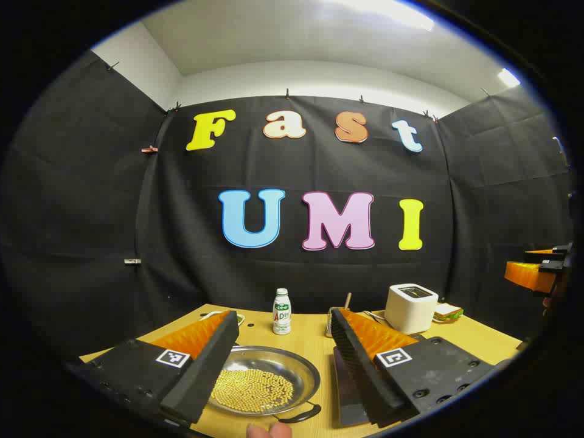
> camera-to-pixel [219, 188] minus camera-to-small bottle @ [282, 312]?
34.1 centimeters.
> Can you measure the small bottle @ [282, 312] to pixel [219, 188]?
Looks like 71.4 centimeters.
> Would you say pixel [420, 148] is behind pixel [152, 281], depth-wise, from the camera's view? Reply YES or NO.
YES
